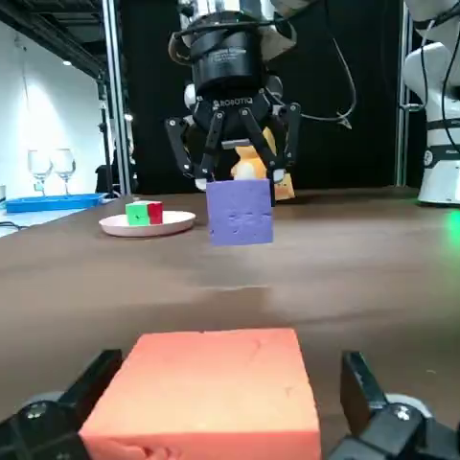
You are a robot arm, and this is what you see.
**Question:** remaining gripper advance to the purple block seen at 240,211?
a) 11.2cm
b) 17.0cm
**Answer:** b

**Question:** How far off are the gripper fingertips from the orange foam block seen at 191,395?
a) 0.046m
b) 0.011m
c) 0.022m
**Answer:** a

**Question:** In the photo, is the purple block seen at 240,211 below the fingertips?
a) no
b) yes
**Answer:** a

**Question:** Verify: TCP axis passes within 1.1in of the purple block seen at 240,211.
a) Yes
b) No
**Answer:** b

